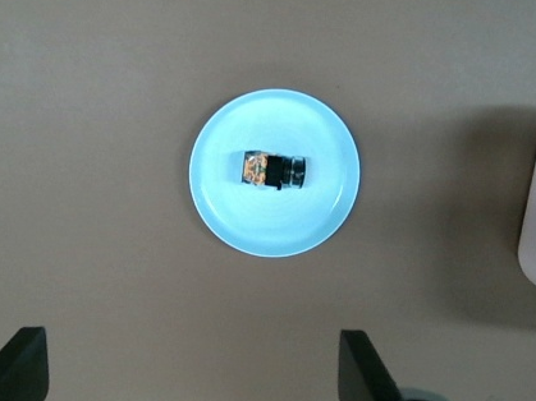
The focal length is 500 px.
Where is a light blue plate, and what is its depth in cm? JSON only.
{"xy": [264, 221], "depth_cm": 56.4}
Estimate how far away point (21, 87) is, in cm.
55.3
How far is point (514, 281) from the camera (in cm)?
57.4
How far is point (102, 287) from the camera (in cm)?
58.2
